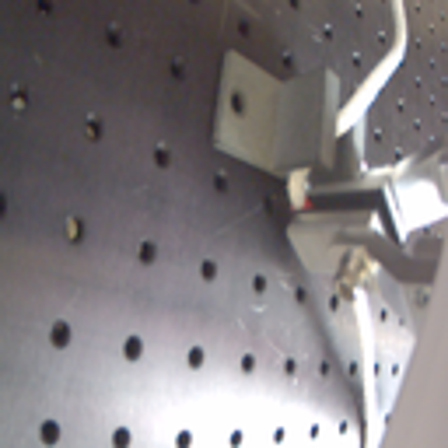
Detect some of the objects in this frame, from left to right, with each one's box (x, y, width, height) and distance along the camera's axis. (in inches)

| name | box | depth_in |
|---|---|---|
| metal angle bracket | [214, 49, 126, 129] | 5.7 |
| white cable | [354, 287, 28, 161] | 7.3 |

